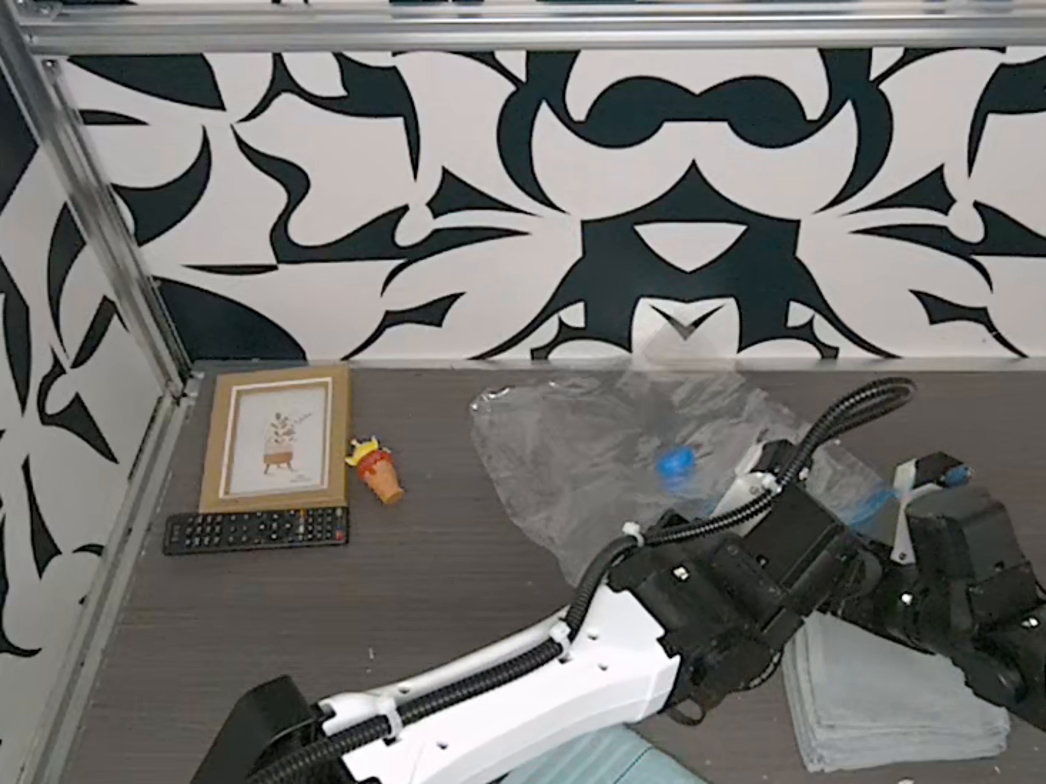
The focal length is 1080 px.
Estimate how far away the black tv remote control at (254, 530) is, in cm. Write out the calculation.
Actual size ≈ 18.2 cm
Edges: (158, 536), (351, 525)
Apparent size = √((351 − 158)² + (536 − 525)²) = 193 px
Distance = focal length × actual size ÷ apparent size = 1080 × 18.2 ÷ 193 = 101.8 cm
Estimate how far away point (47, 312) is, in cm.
102.7
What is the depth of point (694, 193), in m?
1.097
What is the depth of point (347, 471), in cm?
110.7
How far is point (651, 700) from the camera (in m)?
0.566
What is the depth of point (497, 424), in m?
1.152
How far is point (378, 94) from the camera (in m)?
1.011
